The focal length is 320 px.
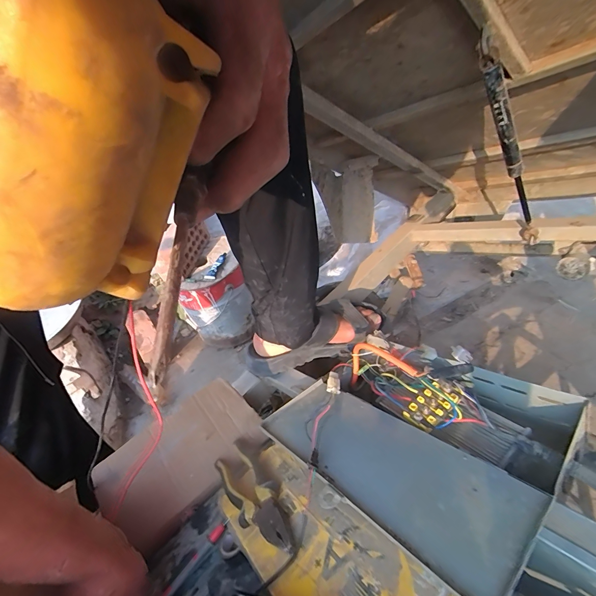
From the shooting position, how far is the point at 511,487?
0.30 metres

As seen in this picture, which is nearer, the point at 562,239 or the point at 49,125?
the point at 49,125

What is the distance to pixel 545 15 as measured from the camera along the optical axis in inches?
17.50

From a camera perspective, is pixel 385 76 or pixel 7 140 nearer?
pixel 7 140

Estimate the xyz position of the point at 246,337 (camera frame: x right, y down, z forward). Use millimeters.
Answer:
(-202, 154, 1259)

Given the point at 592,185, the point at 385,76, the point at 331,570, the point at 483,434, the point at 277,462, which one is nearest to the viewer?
the point at 331,570

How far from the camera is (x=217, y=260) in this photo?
1.08m

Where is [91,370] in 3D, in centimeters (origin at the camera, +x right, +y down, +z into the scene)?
(-65.5, 23.1, 102.5)

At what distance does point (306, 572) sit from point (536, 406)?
13.21 inches

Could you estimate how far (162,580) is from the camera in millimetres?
401

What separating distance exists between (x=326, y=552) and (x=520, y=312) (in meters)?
1.34

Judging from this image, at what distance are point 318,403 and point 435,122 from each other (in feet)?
2.30

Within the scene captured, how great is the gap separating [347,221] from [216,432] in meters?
0.65

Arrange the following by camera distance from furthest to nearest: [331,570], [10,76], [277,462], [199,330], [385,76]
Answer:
1. [199,330]
2. [385,76]
3. [277,462]
4. [331,570]
5. [10,76]

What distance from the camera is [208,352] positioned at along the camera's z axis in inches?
48.90

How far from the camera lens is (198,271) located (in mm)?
1094

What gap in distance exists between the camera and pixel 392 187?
3.529 ft

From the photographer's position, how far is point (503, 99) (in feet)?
1.46

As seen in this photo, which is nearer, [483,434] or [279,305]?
[483,434]

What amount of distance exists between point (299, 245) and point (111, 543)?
0.40 meters

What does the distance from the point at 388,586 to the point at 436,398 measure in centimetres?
22.3

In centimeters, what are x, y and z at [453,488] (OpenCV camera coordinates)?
(15.4, 18.8, 31.8)

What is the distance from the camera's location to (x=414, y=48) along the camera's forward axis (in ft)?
1.56
